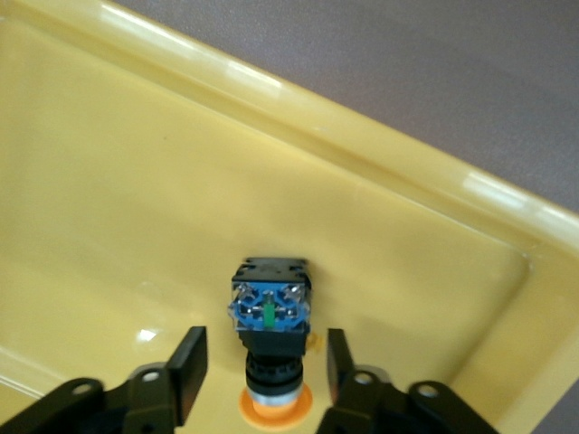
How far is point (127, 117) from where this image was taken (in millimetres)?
166

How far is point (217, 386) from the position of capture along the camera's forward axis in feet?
0.675

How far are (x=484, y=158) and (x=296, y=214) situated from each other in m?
0.089

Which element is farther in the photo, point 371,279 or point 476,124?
point 371,279

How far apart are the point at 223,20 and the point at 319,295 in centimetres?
13.7

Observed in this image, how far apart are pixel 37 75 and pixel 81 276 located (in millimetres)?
105

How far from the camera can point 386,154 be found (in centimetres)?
13.3

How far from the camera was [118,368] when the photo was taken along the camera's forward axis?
0.210 metres

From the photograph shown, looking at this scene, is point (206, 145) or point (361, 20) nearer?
point (361, 20)

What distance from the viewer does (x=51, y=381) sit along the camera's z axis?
0.719 feet

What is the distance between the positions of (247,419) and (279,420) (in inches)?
0.63

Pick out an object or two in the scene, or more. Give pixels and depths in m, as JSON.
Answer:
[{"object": "button", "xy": [271, 325], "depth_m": 0.158}]

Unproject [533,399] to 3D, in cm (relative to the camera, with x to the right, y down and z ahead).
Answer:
(11.1, 8.3, 16.0)

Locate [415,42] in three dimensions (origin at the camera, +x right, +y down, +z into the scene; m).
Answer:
(0.052, -0.073, 0.145)

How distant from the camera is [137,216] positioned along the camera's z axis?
18.1 centimetres

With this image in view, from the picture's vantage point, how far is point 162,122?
0.166 metres

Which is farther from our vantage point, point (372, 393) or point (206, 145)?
point (206, 145)

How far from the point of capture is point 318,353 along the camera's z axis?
192 millimetres
